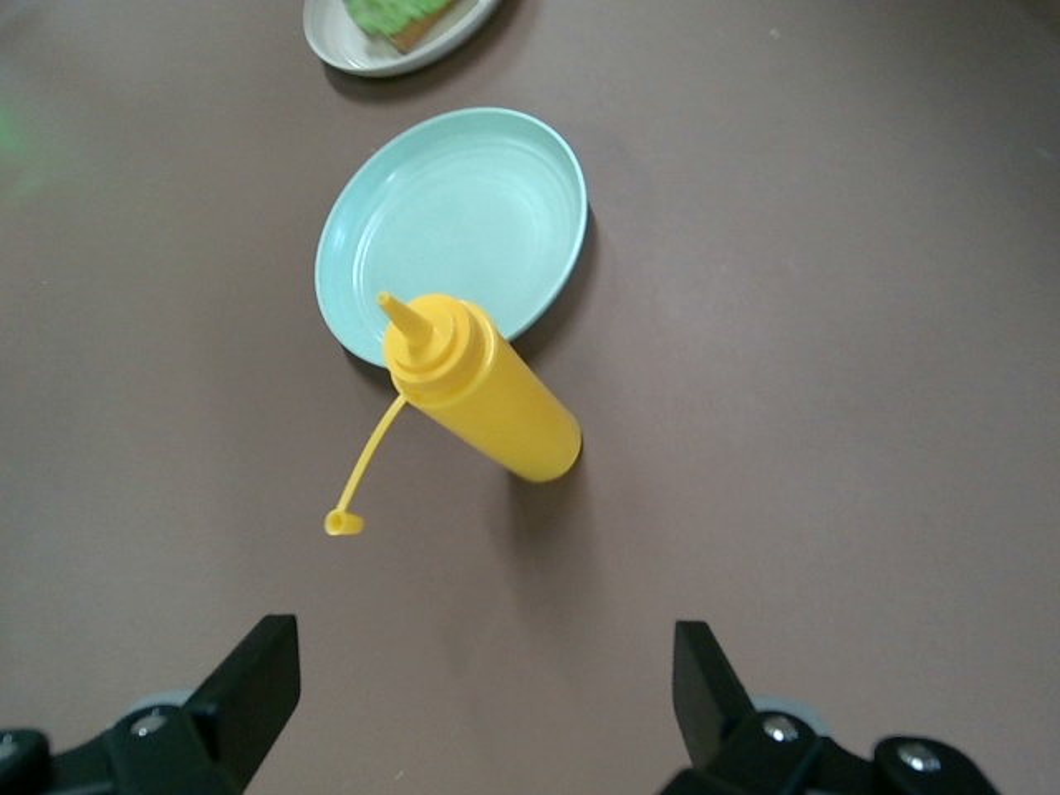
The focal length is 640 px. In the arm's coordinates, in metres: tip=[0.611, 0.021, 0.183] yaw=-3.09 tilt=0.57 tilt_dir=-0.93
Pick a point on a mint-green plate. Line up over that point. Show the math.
Mint-green plate: at (456, 224)
Spot straight below the gripper: (631, 630)
Gap right in the image: about -0.105 m
Gap up in the image: about 0.268 m
Image right, in the arm's axes = (cos(yaw), sin(yaw)) = (cos(-3.09), sin(-3.09)) = (-0.999, -0.052)
Image up, in the arm's axes = (-sin(yaw), cos(yaw)) = (0.052, -0.999)
Move = gap right * image right + gap up * image up = -0.105 * (-0.999, -0.052) + 0.268 * (0.052, -0.999) = (0.119, -0.262) m
Target = tip + move = (0.611, 0.021) + (0.119, -0.262) = (0.730, -0.241) m
Distance to move = sqrt(0.119^2 + (-0.262)^2) = 0.288 m
Lined up already (within 0.02 m)? 0.288 >= 0.02, so no
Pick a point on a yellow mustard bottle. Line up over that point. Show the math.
Yellow mustard bottle: at (491, 398)
Spot straight below the gripper: (631, 630)
Gap right in the image: about -0.029 m
Gap up in the image: about 0.092 m
Image right, in the arm's axes = (cos(yaw), sin(yaw)) = (cos(-3.09), sin(-3.09)) = (-0.999, -0.052)
Image up, in the arm's axes = (-sin(yaw), cos(yaw)) = (0.052, -0.999)
Move = gap right * image right + gap up * image up = -0.029 * (-0.999, -0.052) + 0.092 * (0.052, -0.999) = (0.034, -0.090) m
Target = tip + move = (0.611, 0.021) + (0.034, -0.090) = (0.645, -0.069) m
Distance to move = sqrt(0.034^2 + (-0.090)^2) = 0.096 m
Lined up already (within 0.02 m)? 0.096 >= 0.02, so no
